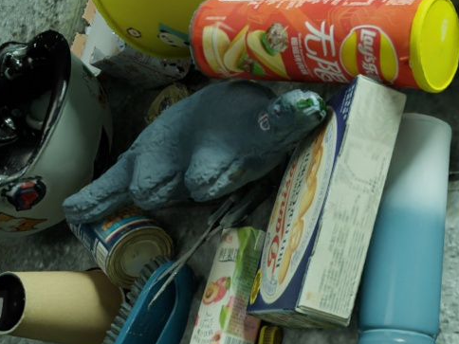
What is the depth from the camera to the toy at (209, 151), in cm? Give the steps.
Edges: (66, 219), (317, 93)
Physical span across the view ≈ 25.9 cm
Span in pixels = √((317 - 66)² + (219 - 93)²) = 281 px
Focal length ≈ 870 px
Depth = focal length · physical span / span in pixels = 870 · 25.9 / 281 = 80.2 cm
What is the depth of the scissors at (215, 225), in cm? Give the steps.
Edges: (154, 284), (273, 174)
Physical span across the view ≈ 15.0 cm
Span in pixels = √((273 - 154)² + (284 - 174)²) = 162 px
Depth = focal length · physical span / span in pixels = 870 · 15.0 / 162 = 80.6 cm
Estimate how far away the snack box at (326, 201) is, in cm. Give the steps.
Edges: (359, 75), (295, 327)
Physical span across the view ≈ 21.0 cm
Span in pixels = √((359 - 295)² + (327 - 75)²) = 260 px
Depth = focal length · physical span / span in pixels = 870 · 21.0 / 260 = 70.3 cm
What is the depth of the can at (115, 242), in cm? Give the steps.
Edges: (75, 223), (126, 290)
Physical span across the view ≈ 8.8 cm
Span in pixels = √((126 - 75)² + (290 - 223)²) = 84 px
Depth = focal length · physical span / span in pixels = 870 · 8.8 / 84 = 91.1 cm
